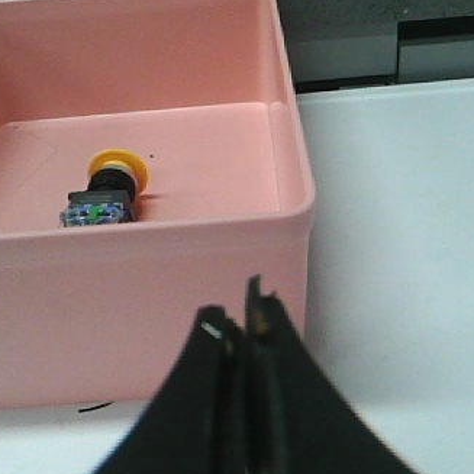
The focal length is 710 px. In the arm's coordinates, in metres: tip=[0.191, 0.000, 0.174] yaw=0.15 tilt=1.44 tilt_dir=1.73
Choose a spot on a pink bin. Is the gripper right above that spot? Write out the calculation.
Pink bin: at (47, 312)
Where the gripper would land: below the picture
Error right in the picture ≈ -0.089 m
Error up in the picture ≈ 0.139 m
Picture right, in the arm's axes = (cos(yaw), sin(yaw)) = (cos(0.15), sin(0.15)) = (0.989, 0.149)
Picture up, in the arm's axes = (-sin(yaw), cos(yaw)) = (-0.149, 0.989)
Move = error right × picture right + error up × picture up = -0.089 × (0.989, 0.149) + 0.139 × (-0.149, 0.989) = (-0.109, 0.124) m
New position = tip + move = (0.191, 0.000) + (-0.109, 0.124) = (0.082, 0.124) m
Length of the move = √((-0.109)² + 0.124²) = 0.165 m
Lined up (within 0.02 m)? 0.165 ≥ 0.02, so no
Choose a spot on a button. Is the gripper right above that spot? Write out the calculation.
Button: at (106, 193)
Where the gripper would land: below the picture
Error right in the picture ≈ -0.090 m
Error up in the picture ≈ 0.268 m
Picture right, in the arm's axes = (cos(yaw), sin(yaw)) = (cos(0.15), sin(0.15)) = (0.989, 0.149)
Picture up, in the arm's axes = (-sin(yaw), cos(yaw)) = (-0.149, 0.989)
Move = error right × picture right + error up × picture up = -0.090 × (0.989, 0.149) + 0.268 × (-0.149, 0.989) = (-0.129, 0.252) m
New position = tip + move = (0.191, 0.000) + (-0.129, 0.252) = (0.062, 0.252) m
Length of the move = √((-0.129)² + 0.252²) = 0.283 m
Lined up (within 0.02 m)? 0.283 ≥ 0.02, so no
